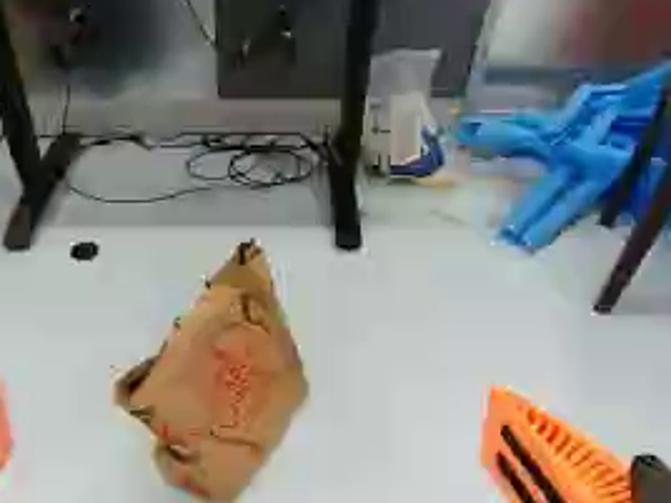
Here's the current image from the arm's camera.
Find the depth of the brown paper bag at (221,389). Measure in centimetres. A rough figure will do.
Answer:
About 103 centimetres.
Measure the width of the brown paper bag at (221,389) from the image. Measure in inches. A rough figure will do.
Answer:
The brown paper bag at (221,389): about 13 inches.
